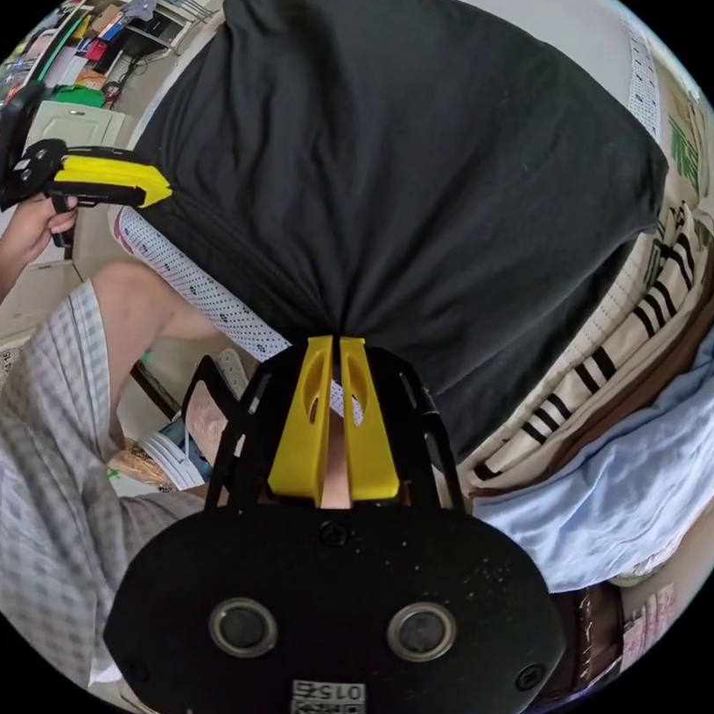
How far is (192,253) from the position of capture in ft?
0.643

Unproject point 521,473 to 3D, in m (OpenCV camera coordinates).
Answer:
(0.149, 0.105, 0.184)

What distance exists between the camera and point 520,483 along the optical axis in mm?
185

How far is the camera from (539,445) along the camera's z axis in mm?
180

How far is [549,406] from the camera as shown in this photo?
17.4 cm

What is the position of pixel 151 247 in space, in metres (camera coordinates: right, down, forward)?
(-0.239, -0.128, 0.210)

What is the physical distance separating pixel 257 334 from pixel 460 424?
0.187 m

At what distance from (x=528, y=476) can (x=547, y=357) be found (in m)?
0.111

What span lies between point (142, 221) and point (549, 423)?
474 millimetres

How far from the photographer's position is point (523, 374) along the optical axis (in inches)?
6.35

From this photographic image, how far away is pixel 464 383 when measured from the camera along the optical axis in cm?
17.0

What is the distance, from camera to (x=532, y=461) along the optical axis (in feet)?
0.593

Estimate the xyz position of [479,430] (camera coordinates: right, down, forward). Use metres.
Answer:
(0.097, 0.058, 0.180)

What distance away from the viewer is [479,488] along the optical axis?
20.3 centimetres

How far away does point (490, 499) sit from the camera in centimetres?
18.7

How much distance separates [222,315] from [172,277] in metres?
0.091
